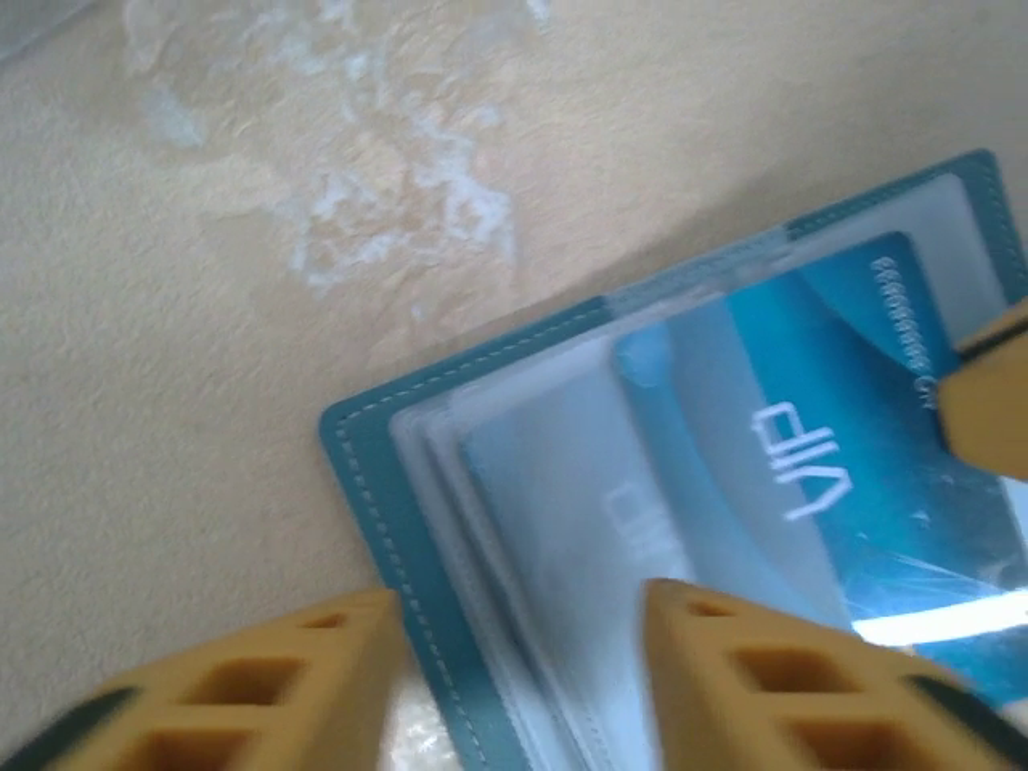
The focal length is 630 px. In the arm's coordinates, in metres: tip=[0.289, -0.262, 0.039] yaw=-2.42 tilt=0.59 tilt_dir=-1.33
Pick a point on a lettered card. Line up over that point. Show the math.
Lettered card: at (803, 466)
Going straight down, the gripper lands at: (488, 585)
Error right in the picture ≈ 0.055 m
Error up in the picture ≈ 0.020 m
Picture right, in the arm's axes = (cos(yaw), sin(yaw)) = (cos(-2.42), sin(-2.42)) = (-0.751, -0.661)
Picture up, in the arm's axes = (-sin(yaw), cos(yaw)) = (0.661, -0.751)
Move = error right × picture right + error up × picture up = 0.055 × (-0.751, -0.661) + 0.020 × (0.661, -0.751) = (-0.028, -0.051) m
Target = tip + move = (0.289, -0.262) + (-0.028, -0.051) = (0.261, -0.313) m
Distance to move = √((-0.028)² + (-0.051)²) = 0.058 m
Lined up already (within 0.02 m)? 0.058 ≥ 0.02, so no
